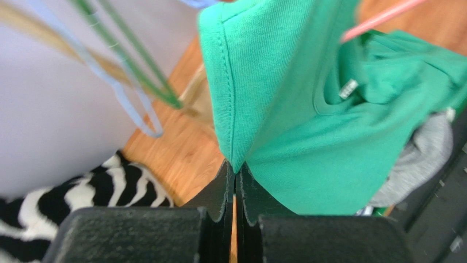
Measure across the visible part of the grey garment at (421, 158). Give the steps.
Actual size: about 14.3 cm
Edge pixels: (392, 204), (447, 119)
Size in pixels = sqrt((447 - 392)^2 + (204 - 119)^2) = 101 px
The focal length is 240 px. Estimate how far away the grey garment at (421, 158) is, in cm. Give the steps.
Depth = focal length * actual size / size in pixels = 240 * 14.3 / 101 = 34.0 cm
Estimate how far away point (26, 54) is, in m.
0.486
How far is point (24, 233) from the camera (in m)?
0.460
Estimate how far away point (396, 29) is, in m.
0.525
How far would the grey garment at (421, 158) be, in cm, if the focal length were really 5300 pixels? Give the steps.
Depth = focal length * actual size / size in pixels = 5300 * 14.3 / 101 = 750.4 cm
